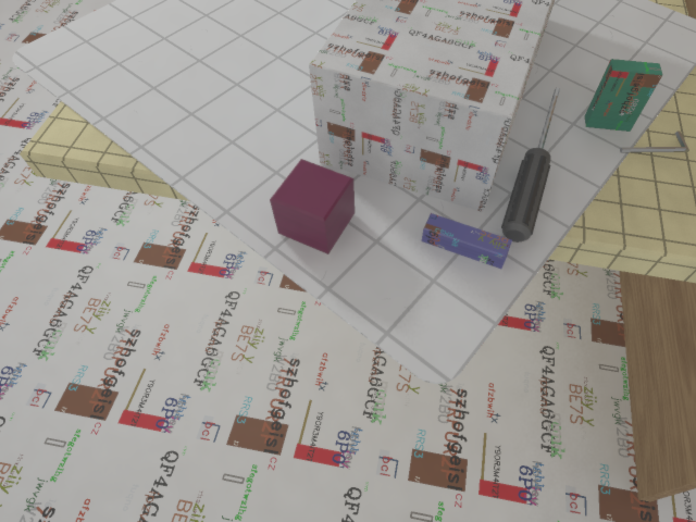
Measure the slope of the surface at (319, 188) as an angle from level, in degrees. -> Around 0°
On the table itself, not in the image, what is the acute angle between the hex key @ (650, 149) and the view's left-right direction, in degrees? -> Around 0°
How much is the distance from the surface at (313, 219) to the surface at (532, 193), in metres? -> Around 0.143 m
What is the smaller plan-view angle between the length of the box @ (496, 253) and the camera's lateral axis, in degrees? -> Around 24°
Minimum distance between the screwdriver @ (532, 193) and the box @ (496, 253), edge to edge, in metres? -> Around 0.007 m
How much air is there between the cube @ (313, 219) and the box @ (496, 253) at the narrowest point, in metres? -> Around 0.049 m
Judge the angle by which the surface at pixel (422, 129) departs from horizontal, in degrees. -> Around 90°
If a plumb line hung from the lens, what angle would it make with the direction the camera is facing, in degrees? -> Around 33°
